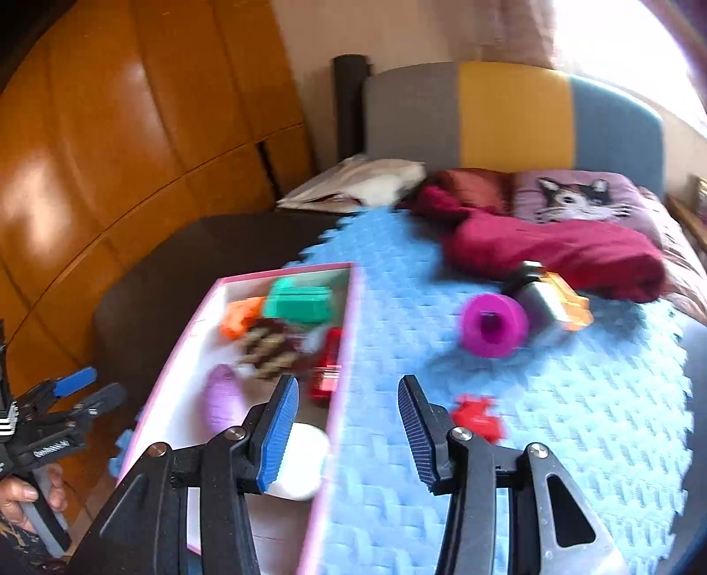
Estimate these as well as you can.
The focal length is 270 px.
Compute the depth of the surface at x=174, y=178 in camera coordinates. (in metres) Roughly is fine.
about 0.78 metres
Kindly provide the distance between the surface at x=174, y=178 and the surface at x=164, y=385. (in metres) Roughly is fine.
about 0.92 metres
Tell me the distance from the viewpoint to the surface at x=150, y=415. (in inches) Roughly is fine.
about 8 inches
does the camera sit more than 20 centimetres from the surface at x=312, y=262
yes
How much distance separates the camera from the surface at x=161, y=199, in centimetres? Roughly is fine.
about 77 centimetres
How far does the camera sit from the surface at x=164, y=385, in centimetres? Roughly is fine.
about 23 centimetres
